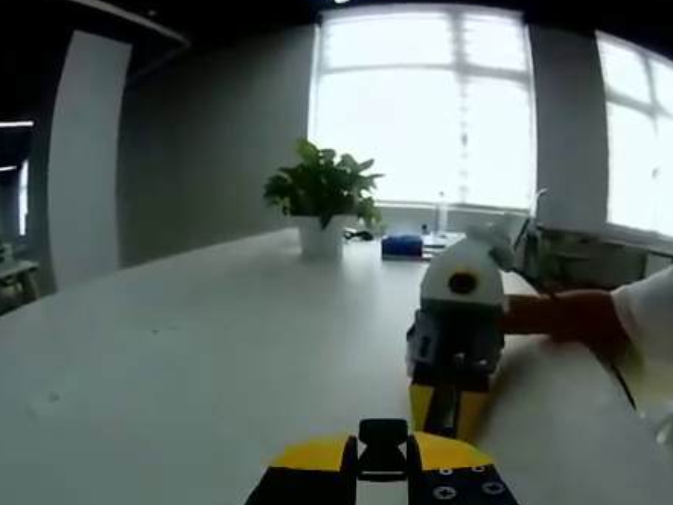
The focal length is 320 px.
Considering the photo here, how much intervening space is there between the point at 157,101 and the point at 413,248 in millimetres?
3514

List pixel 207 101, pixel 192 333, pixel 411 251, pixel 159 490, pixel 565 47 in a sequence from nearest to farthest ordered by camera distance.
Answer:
pixel 159 490 < pixel 192 333 < pixel 411 251 < pixel 565 47 < pixel 207 101

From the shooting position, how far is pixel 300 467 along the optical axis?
3.16 inches

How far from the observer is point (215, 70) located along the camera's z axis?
269.0 cm

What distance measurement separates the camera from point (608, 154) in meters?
1.767

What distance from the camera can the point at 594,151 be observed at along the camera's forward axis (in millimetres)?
1810

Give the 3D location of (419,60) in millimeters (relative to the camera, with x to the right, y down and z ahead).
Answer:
(604, -1548, 2172)

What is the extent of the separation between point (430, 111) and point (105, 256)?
341.4 cm

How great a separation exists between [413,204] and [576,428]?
223.3 centimetres

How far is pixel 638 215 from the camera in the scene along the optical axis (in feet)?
5.745

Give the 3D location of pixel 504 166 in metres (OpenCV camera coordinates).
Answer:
(1.243, -0.680, 2.139)

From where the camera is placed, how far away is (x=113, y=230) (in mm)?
2912

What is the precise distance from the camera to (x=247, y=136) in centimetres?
267.8

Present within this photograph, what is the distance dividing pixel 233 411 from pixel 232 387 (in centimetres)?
4.5

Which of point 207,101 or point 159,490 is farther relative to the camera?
point 207,101

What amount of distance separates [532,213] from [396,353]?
87.46 inches

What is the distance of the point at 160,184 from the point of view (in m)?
3.107

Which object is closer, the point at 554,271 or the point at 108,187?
the point at 554,271

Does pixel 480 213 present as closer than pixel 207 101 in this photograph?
Yes

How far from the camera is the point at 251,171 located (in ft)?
8.907

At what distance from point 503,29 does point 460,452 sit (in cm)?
292.7

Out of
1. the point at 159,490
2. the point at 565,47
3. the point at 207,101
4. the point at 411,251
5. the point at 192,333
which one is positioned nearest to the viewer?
the point at 159,490

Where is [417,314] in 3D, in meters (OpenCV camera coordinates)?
(0.085, 0.065, 0.328)
